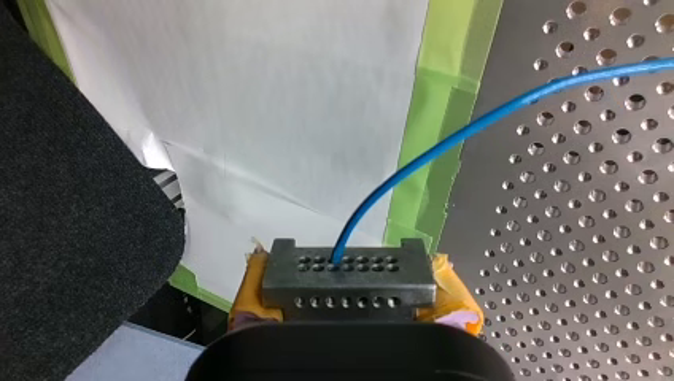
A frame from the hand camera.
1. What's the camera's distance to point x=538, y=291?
34.5 cm
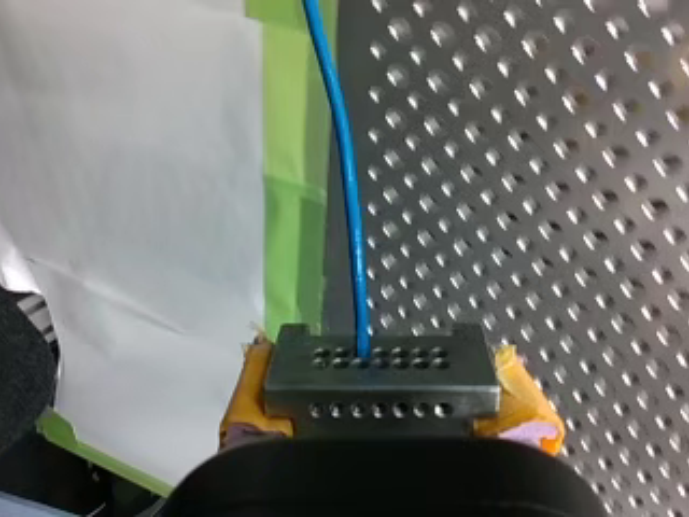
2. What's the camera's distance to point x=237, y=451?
8.1 cm
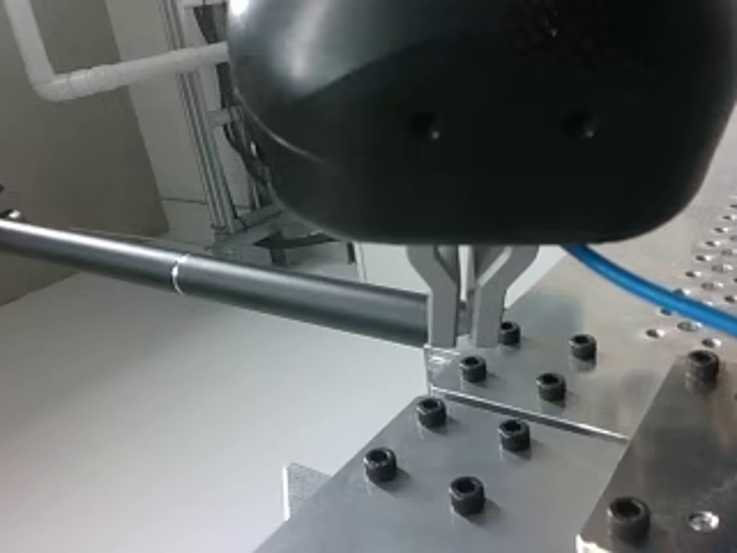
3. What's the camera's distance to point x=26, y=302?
223.8 cm
